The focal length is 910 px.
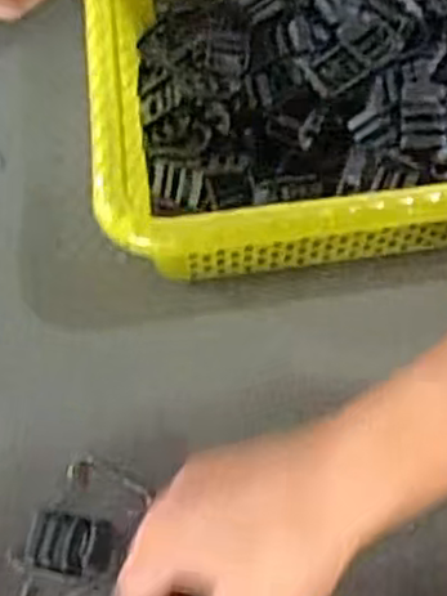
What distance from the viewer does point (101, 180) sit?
0.46 metres

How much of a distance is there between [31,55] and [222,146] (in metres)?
0.17

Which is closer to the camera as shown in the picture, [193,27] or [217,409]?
[217,409]

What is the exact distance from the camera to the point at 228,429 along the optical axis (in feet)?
1.59

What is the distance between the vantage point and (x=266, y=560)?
1.072 feet

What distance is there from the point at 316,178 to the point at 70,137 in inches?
6.63

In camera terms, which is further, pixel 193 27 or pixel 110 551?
pixel 193 27

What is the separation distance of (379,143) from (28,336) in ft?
0.71

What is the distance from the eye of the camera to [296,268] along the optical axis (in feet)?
1.71

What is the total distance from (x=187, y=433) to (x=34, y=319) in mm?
106

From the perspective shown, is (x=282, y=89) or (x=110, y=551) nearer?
(x=110, y=551)

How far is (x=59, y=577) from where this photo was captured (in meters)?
0.45

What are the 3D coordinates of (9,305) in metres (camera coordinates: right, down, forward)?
(-0.118, 0.003, 0.518)

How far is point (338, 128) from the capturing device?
490 mm

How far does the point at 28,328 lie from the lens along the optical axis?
0.51 m

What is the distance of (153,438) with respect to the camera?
18.90 inches

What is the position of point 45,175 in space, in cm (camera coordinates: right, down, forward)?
(-10.9, -7.5, 55.9)

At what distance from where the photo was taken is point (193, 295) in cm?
51.5

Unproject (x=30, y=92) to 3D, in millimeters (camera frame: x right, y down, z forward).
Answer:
(-125, -133, 581)

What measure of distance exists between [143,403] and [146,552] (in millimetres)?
130

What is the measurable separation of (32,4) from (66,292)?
0.17 meters
